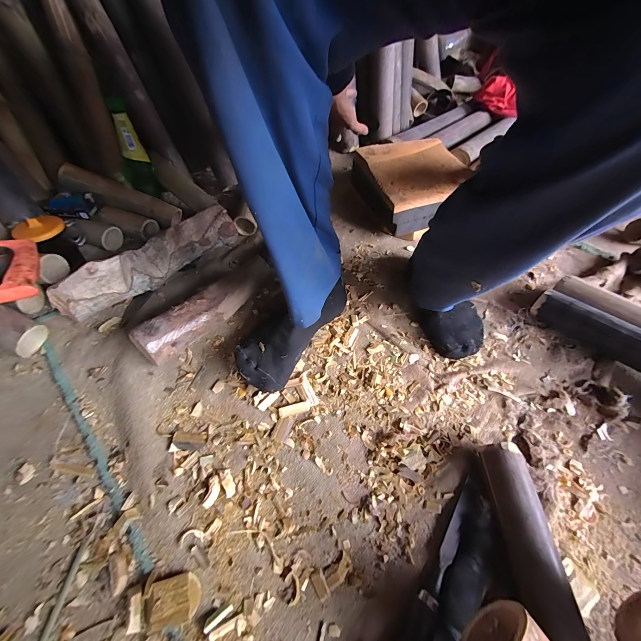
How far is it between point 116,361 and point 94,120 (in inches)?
24.59

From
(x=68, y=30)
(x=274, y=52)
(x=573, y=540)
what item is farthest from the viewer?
(x=68, y=30)

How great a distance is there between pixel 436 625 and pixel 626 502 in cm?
30.4

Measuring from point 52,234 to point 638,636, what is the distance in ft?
2.924

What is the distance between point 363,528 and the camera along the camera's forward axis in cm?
34.4

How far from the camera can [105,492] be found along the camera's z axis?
0.356m

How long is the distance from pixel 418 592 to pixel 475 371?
30.7 centimetres

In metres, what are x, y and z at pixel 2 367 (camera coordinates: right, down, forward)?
(-0.486, 0.073, 0.436)

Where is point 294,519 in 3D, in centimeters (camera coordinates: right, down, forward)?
(-3.2, 24.3, 34.9)

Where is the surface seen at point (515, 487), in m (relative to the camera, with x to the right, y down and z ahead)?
(0.229, 0.196, 0.335)

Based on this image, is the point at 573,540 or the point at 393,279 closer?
the point at 573,540

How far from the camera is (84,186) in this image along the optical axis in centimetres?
59.0

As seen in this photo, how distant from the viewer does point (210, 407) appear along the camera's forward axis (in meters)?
0.423

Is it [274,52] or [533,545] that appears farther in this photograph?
[533,545]

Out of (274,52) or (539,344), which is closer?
(274,52)

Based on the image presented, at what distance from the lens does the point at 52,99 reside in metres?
0.697

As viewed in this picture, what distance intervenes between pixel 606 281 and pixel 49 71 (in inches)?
52.43

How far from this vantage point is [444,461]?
0.386m

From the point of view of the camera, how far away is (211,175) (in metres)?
0.795

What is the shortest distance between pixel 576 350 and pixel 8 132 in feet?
4.254

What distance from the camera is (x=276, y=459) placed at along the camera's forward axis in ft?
1.270

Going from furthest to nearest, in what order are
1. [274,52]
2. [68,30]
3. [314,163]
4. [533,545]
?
[68,30]
[533,545]
[314,163]
[274,52]

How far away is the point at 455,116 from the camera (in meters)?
0.953
